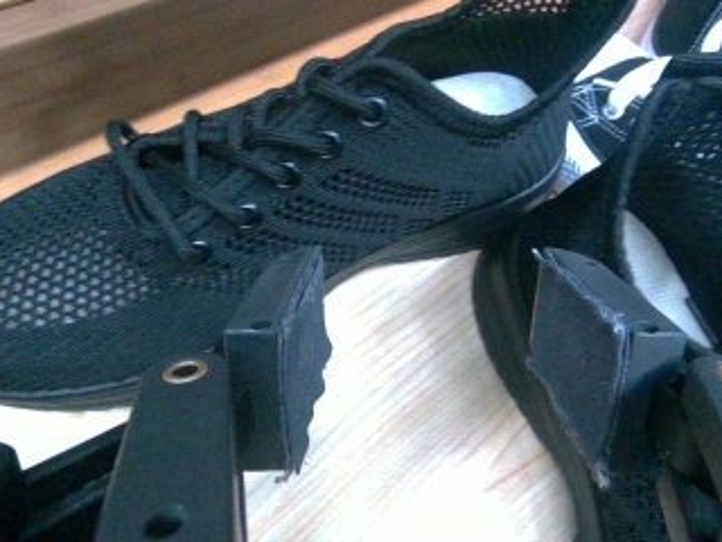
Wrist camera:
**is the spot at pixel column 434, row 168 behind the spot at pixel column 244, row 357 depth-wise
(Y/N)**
Y

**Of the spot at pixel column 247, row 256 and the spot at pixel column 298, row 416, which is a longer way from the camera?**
The spot at pixel column 247, row 256 is farther.

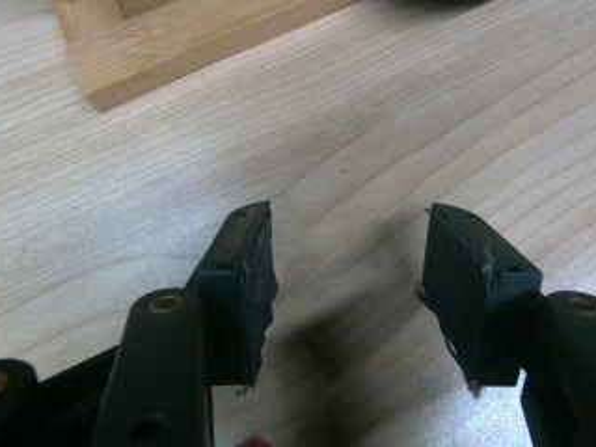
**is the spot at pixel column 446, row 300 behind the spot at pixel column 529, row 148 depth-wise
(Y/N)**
N

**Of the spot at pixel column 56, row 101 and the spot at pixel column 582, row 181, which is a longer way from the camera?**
The spot at pixel column 56, row 101 is farther.

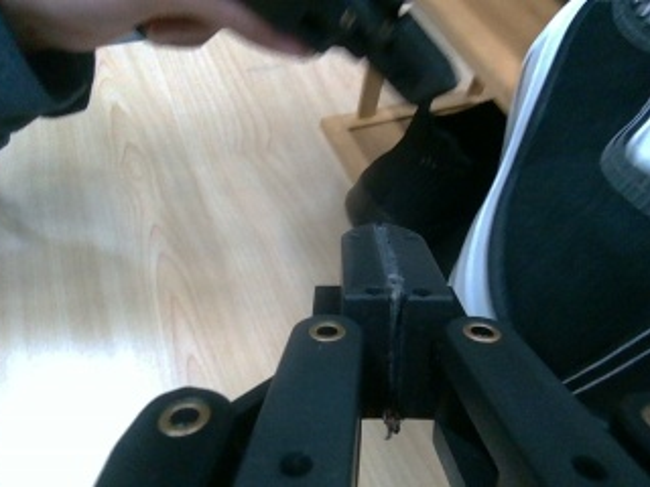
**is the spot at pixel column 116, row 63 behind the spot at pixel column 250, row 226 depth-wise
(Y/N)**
Y

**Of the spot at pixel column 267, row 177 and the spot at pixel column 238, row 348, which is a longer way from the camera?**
The spot at pixel column 267, row 177 is farther.

